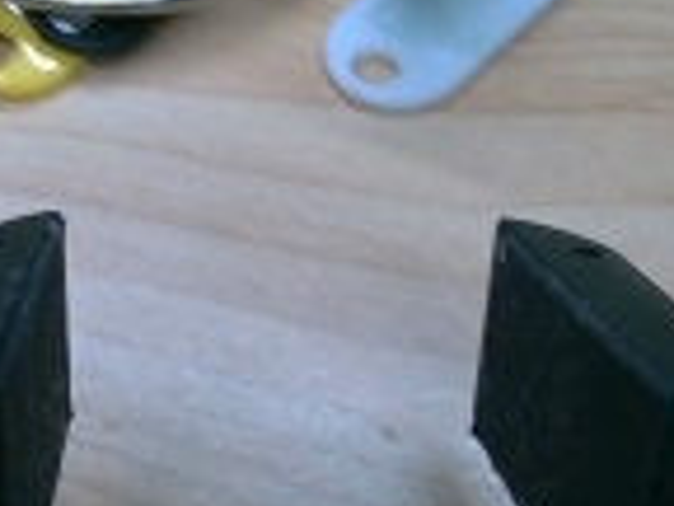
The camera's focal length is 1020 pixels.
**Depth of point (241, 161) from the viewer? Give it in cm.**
Approximately 14.3 cm.

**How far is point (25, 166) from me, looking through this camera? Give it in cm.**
I'd say 14.0 cm.

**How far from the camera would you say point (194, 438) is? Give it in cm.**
The camera is 12.1 cm from point (194, 438).

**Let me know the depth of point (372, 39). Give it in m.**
About 0.154 m.

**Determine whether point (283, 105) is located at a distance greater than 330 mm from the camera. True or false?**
False.

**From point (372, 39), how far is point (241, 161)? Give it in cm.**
Around 2.9 cm.

